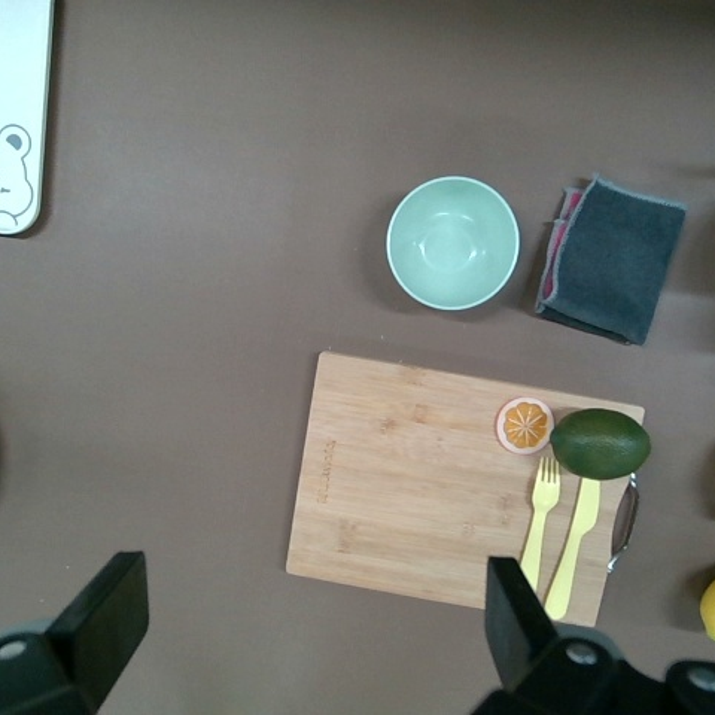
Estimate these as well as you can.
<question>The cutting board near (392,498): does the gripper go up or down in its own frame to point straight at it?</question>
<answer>down</answer>
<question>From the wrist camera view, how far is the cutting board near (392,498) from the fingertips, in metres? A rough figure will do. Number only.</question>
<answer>0.43</answer>
